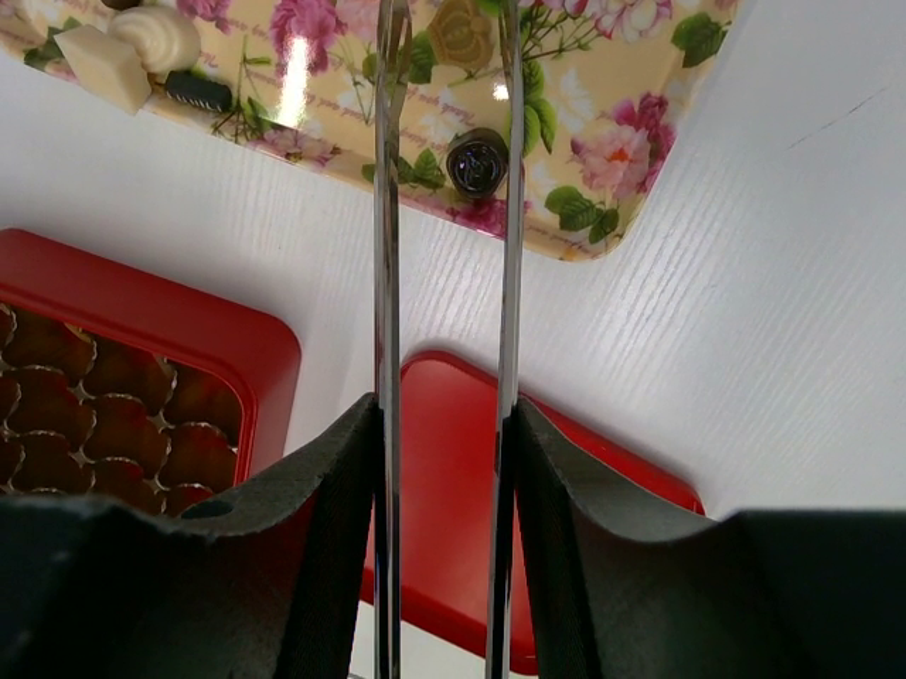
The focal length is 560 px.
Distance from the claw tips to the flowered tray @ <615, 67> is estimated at 15.7 cm.
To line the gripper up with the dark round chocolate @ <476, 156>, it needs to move 1.1 cm to the right.
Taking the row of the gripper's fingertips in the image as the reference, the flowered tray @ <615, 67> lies above it.
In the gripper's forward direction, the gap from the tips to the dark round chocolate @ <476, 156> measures 12.0 cm.
